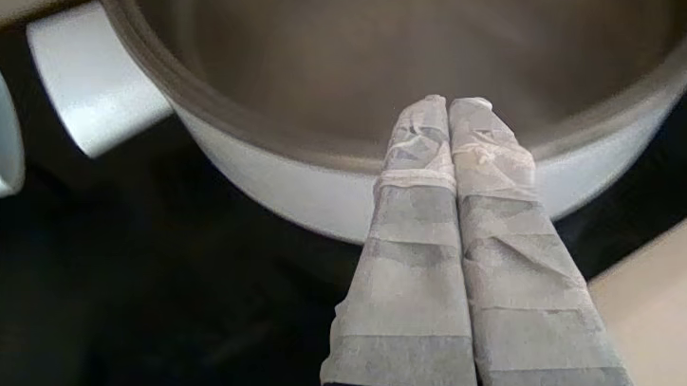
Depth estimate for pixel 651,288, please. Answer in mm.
Roughly 319 millimetres.

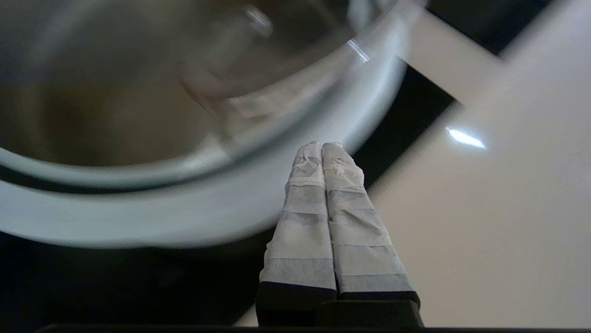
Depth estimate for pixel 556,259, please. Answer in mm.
Roughly 272 millimetres.

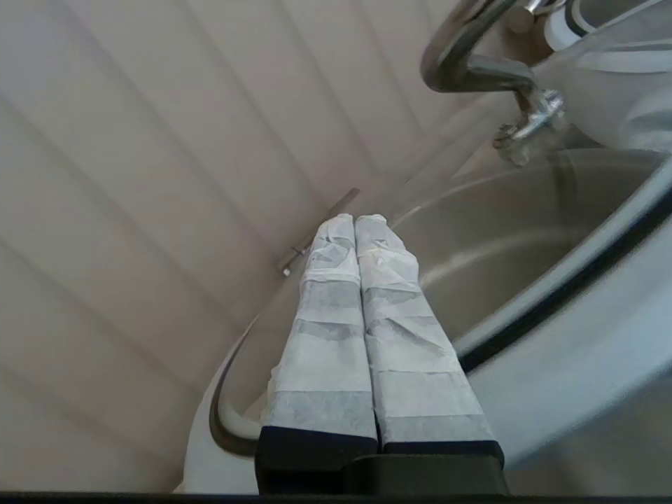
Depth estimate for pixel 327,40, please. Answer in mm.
Roughly 452 millimetres.

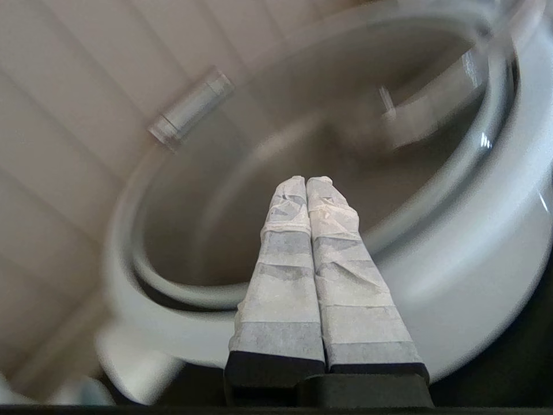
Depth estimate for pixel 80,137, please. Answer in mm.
Roughly 430 millimetres.

